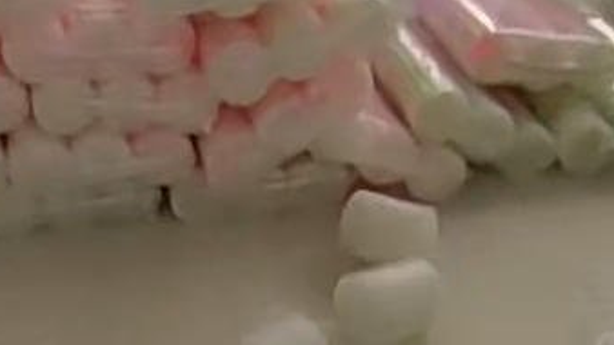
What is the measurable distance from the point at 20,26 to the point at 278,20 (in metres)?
0.135

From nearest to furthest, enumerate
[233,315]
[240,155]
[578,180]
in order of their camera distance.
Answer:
[233,315] < [240,155] < [578,180]

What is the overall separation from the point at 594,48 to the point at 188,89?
255mm

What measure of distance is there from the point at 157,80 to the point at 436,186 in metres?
0.174

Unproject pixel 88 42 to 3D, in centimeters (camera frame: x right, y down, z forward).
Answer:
(-11.6, -6.9, 62.6)

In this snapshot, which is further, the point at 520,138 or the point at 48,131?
the point at 520,138

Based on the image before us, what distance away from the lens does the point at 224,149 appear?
2.143 feet

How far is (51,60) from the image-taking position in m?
0.622

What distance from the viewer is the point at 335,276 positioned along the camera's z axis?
1.992 feet

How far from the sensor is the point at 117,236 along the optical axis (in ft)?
2.209

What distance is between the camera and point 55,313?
0.599 meters

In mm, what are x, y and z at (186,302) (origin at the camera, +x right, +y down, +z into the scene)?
(-61, 66, 599)

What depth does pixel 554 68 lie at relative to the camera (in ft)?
2.425

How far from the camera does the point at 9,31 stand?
61.0cm

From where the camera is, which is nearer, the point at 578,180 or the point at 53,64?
the point at 53,64

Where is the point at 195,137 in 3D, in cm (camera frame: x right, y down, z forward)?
(-6.1, -2.0, 65.3)

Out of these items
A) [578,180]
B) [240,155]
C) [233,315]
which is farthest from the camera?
[578,180]

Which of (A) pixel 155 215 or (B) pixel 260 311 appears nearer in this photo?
(B) pixel 260 311

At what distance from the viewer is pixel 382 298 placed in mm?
587

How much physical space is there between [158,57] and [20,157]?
93 millimetres

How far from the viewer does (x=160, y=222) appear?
68.3 centimetres

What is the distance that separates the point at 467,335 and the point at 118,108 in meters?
0.217

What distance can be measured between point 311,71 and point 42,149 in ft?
0.494
